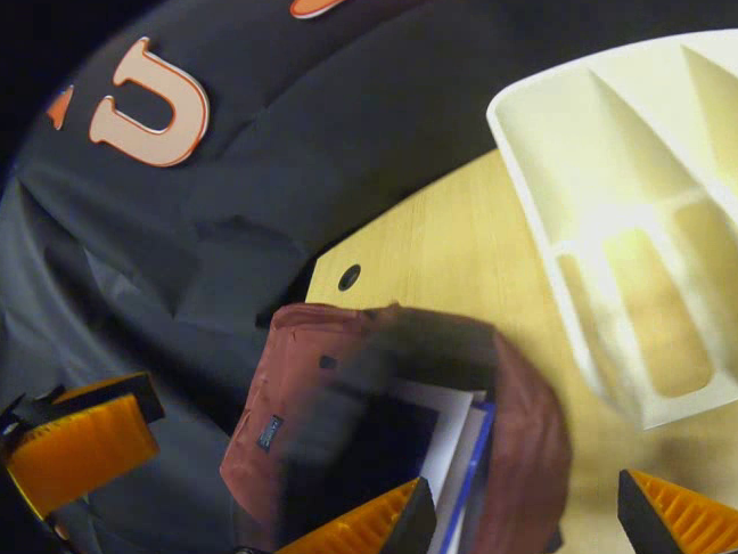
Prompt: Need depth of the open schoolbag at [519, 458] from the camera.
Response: Looks like 19.1 cm.

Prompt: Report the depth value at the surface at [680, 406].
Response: I'd say 15.1 cm.

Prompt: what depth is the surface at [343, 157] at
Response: About 53.1 cm.

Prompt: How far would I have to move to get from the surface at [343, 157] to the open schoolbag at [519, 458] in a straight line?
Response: I get 49.6 cm.

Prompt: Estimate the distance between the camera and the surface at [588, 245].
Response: The camera is 26.5 cm from the surface at [588, 245].

